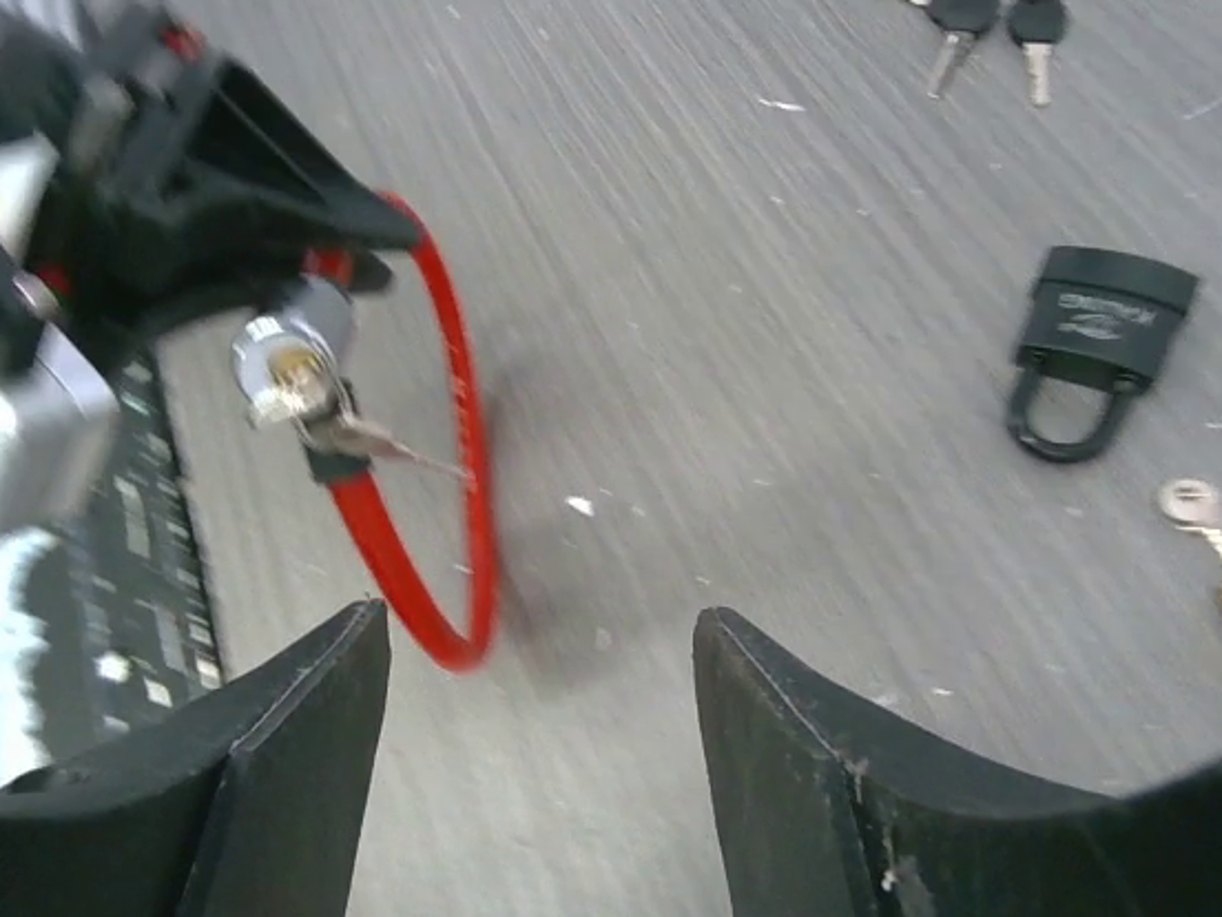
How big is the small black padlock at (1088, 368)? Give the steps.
Physical size ~ 8.8 cm
Opposite edges: (1057, 461), (1126, 255)
Size in the image = sqrt((1126 - 1057)**2 + (461 - 255)**2) = 217 px
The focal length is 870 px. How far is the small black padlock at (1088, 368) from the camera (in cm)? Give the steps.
Distance from the camera = focal length * physical size / size in the image = 870 * 8.8 / 217 = 35.3 cm
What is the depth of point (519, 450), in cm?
42.5
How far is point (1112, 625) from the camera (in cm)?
32.8
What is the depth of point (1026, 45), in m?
0.42
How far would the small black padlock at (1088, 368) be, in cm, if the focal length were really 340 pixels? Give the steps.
Distance from the camera = focal length * physical size / size in the image = 340 * 8.8 / 217 = 13.8 cm
